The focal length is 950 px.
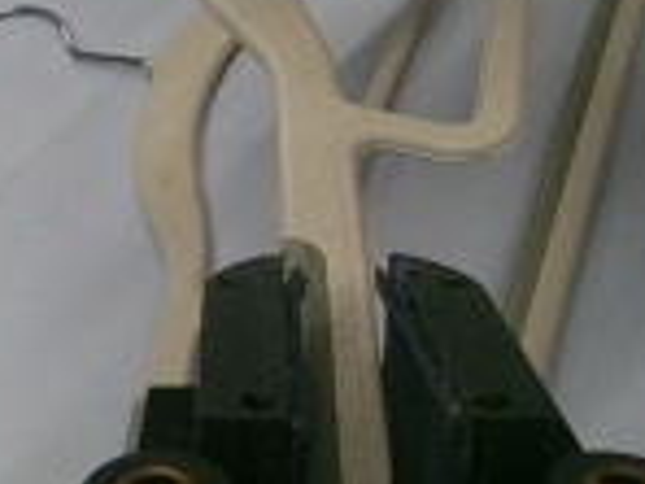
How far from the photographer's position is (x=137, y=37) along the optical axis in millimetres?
292

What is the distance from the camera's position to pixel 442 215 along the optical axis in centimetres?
23.3

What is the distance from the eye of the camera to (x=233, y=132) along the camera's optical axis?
0.261 metres

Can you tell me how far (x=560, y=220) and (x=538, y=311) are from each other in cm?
2.5

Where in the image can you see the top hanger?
(342, 172)

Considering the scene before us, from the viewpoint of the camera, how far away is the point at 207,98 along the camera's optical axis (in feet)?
0.882

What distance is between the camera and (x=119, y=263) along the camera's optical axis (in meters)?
0.241

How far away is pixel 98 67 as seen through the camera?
0.288 metres

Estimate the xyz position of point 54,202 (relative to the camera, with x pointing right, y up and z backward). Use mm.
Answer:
(-75, 11, -258)

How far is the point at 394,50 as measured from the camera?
0.264 metres

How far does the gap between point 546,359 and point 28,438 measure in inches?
4.69

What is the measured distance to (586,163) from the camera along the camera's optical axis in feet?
0.763

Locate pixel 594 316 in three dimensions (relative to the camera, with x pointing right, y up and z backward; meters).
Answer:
(0.058, -0.016, -0.211)

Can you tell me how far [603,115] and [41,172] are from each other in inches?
5.96
